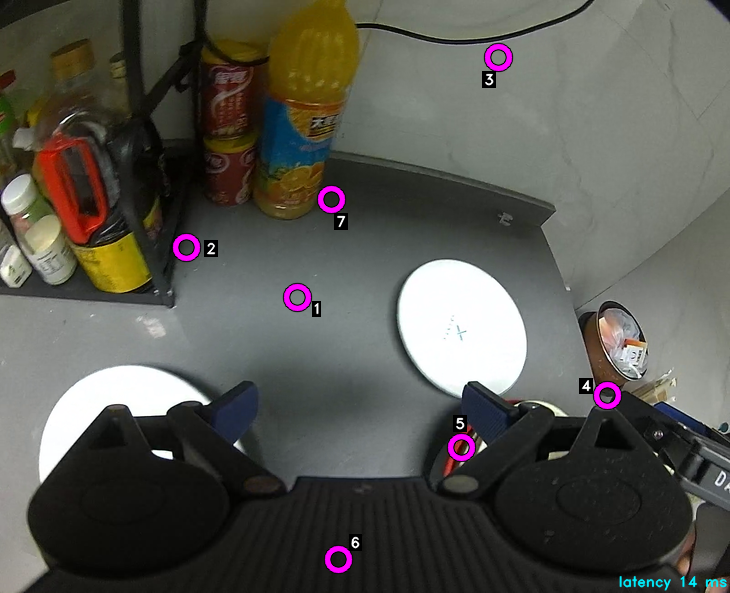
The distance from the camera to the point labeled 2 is 34 cm.
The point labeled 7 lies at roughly 43 cm from the camera.
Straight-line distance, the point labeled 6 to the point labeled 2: 37 cm.
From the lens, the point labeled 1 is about 35 cm away.
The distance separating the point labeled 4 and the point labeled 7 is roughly 83 cm.
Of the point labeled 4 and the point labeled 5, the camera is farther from the point labeled 4.
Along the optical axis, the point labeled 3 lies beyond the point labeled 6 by 25 cm.
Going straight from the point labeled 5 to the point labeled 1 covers 22 cm.
